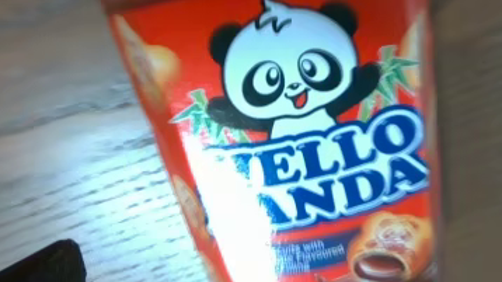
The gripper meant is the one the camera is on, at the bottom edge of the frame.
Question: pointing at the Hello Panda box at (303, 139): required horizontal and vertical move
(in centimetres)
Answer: Right 0.1 cm and up 1.9 cm

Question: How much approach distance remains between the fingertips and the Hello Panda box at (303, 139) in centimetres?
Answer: About 2.4 cm

